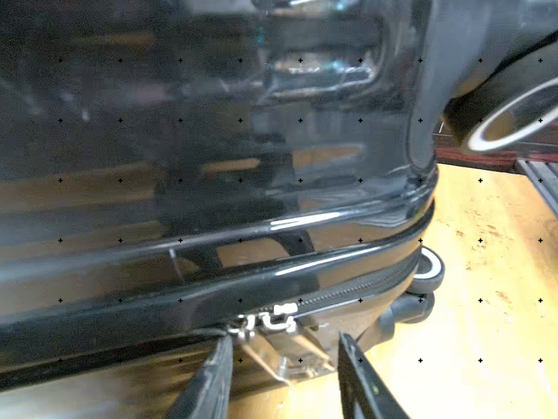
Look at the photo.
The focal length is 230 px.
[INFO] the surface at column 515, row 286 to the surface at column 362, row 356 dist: 10.7in.
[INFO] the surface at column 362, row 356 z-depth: 3.1in.
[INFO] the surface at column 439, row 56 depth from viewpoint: 2.5in.
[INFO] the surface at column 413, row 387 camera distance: 7.0in.
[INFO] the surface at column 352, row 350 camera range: 3.2in.
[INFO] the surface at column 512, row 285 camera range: 9.7in.
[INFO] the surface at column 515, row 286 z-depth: 9.6in.
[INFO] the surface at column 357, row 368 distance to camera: 2.9in.
